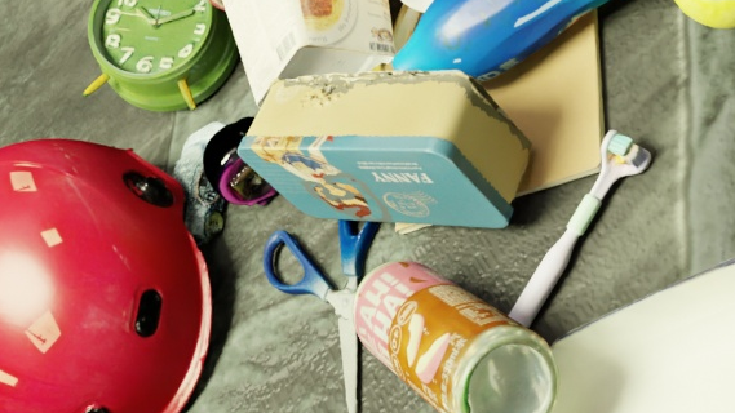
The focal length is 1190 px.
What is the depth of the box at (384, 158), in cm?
70.8
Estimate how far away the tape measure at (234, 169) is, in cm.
82.6
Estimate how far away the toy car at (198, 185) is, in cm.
87.1
